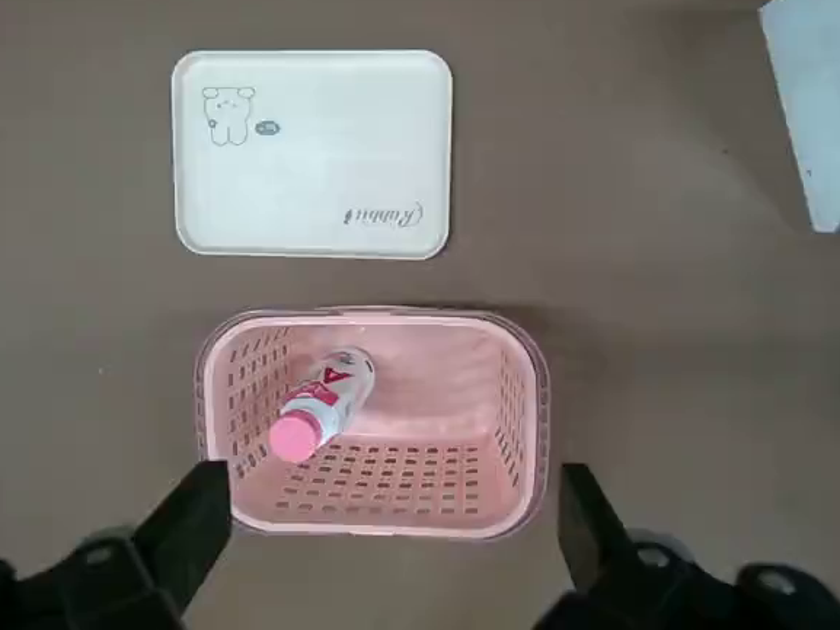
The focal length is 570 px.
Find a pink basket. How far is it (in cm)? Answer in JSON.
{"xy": [443, 456], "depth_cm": 61.2}
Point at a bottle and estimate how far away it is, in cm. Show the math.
Location: (316, 411)
Endpoints: (300, 385), (345, 426)
Size in pixels = sqrt((345 - 300)**2 + (426 - 385)**2) = 61 px
Physical size ~ 5.4 cm
Distance from the camera = focal length * physical size / size in pixels = 570 * 5.4 / 61 = 50.5 cm
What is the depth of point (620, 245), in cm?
60.9
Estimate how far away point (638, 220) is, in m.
0.605
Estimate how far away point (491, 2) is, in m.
0.590
